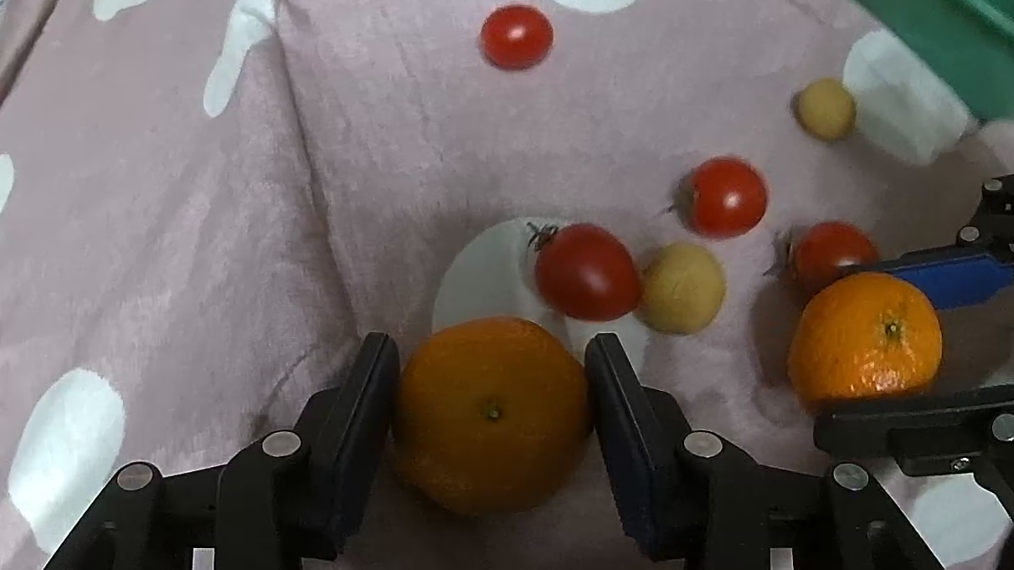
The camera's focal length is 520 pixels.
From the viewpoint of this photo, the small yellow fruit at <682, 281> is 13.8 centimeters away.
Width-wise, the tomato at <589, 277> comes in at 3.0 centimeters.
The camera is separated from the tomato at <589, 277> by 14.0 centimeters.
